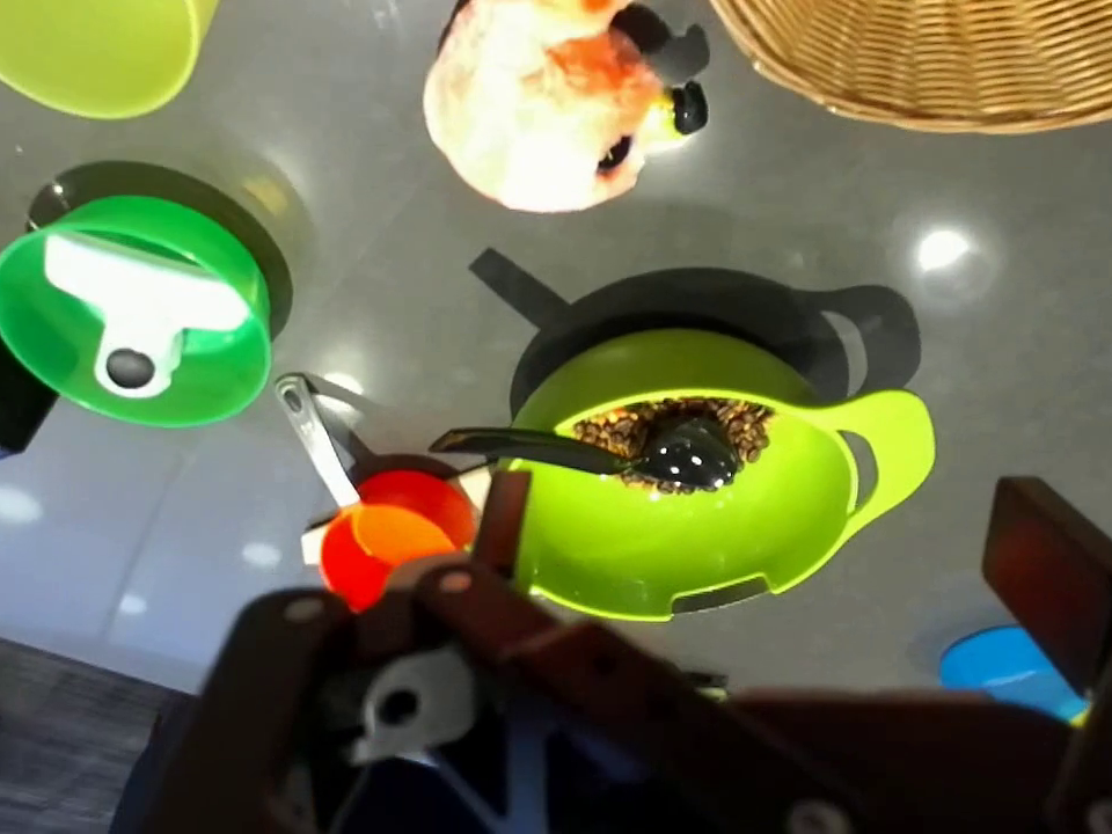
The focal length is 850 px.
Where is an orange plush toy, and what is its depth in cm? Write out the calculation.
Location: (554, 108)
Edge pixels: (424, 105), (706, 105)
Apparent span = 706 - 424 = 282 px
Real span ≈ 10.4 cm
Distance from the camera = focal length × real span / apparent span = 850 × 10.4 / 282 = 31.3 cm
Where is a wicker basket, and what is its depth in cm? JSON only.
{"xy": [924, 65], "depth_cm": 32.8}
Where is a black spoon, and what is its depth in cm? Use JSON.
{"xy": [687, 455], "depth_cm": 46.8}
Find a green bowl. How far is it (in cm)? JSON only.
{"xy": [631, 548], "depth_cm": 52.2}
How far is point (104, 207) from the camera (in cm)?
36.9
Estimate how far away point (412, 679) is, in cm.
11.3
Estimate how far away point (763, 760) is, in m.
0.075
